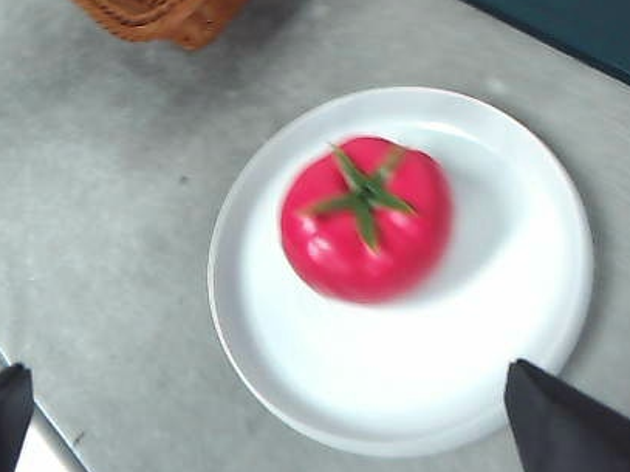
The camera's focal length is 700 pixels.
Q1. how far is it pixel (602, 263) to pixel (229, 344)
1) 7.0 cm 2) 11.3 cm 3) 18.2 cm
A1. 3

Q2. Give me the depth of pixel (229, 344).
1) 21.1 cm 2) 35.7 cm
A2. 2

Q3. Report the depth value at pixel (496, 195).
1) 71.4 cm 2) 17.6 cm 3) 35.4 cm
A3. 3

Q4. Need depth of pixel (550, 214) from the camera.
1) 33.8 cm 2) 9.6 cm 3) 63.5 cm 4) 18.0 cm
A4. 1

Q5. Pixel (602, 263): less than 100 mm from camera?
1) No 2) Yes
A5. 1

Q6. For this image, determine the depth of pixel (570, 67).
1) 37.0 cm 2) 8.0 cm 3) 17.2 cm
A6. 1

